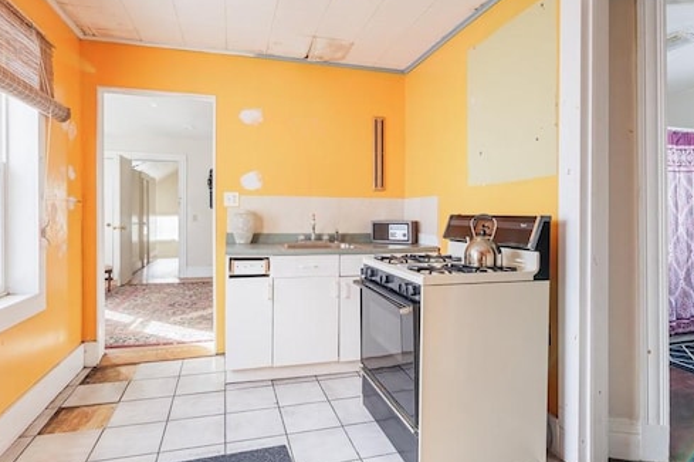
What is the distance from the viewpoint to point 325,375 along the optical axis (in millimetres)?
2903

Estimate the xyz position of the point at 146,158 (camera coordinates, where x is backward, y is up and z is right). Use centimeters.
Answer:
(-671, 121, -332)

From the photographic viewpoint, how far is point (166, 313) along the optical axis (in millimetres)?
4545

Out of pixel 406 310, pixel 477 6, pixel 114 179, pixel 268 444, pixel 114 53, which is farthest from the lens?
pixel 114 179

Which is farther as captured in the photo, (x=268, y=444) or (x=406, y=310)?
(x=268, y=444)

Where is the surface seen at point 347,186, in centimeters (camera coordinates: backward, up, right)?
(-347, 38, 0)

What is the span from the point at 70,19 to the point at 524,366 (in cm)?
337

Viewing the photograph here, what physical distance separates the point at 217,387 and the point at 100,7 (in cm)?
251

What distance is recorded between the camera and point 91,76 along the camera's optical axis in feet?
9.65

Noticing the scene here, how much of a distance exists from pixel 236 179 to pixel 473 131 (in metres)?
1.83

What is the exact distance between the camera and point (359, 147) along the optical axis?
11.4ft

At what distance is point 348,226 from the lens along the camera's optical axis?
11.4 ft

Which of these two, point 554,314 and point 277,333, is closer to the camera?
point 554,314

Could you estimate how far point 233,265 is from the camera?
2.69 m

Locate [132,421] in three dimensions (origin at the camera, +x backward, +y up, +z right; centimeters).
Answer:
(-224, -103, -116)

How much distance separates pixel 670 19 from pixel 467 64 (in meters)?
1.35

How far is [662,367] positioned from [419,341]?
1.17 metres

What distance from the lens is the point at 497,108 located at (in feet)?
7.61

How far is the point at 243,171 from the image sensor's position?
3222 millimetres

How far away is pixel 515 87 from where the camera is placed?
2159 mm

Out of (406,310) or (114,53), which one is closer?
(406,310)

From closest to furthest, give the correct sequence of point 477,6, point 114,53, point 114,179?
point 477,6
point 114,53
point 114,179

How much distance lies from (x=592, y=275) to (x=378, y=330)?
101 cm
